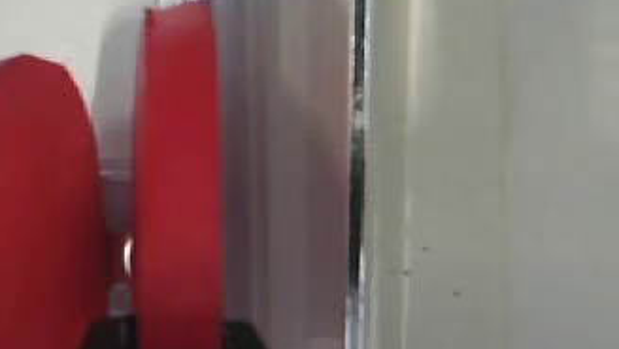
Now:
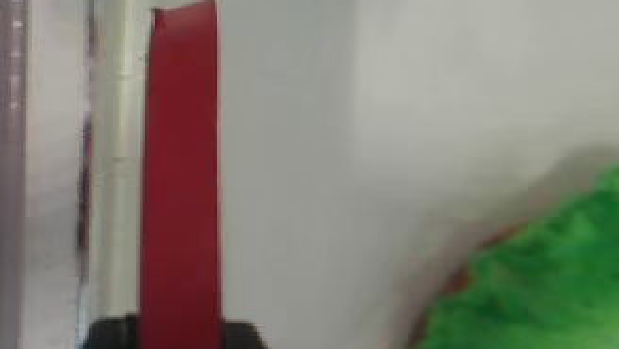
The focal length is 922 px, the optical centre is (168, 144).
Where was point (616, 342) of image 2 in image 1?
out of view
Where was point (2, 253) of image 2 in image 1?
out of view
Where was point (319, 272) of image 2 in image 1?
out of view
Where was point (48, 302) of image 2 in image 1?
out of view
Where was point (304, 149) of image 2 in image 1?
out of view
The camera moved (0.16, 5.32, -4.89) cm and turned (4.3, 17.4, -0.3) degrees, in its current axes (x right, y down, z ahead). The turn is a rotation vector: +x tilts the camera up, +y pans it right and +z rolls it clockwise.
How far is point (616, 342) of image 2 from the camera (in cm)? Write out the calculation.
Same point in image 1: out of view, so can't triangulate
Estimated depth ≈ 22.9 cm
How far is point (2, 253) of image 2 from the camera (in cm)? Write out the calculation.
Same point in image 1: out of view, so can't triangulate
Estimated depth ≈ 22.8 cm
